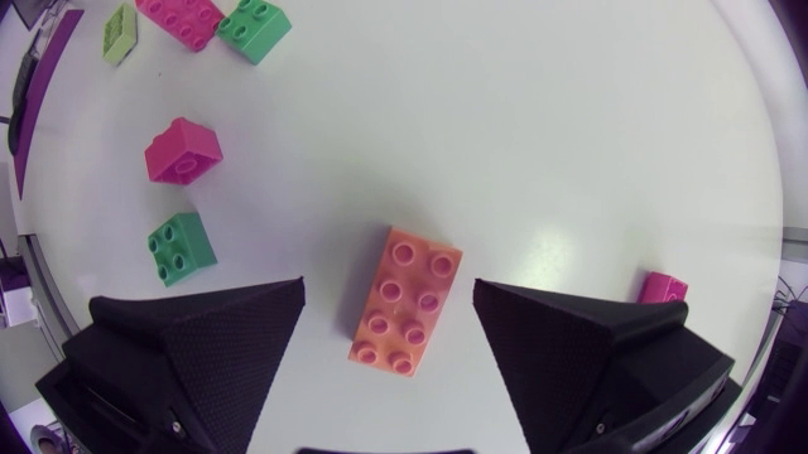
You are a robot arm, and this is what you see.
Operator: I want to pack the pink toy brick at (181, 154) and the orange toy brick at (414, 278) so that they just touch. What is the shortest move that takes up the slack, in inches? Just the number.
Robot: 3.7
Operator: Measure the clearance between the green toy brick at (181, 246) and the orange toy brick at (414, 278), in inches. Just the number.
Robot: 3.2
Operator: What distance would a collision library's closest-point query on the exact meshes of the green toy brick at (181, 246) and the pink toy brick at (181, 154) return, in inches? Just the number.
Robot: 0.6
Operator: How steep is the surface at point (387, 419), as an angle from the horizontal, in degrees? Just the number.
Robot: 0
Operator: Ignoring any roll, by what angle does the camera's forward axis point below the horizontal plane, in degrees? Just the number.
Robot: 86
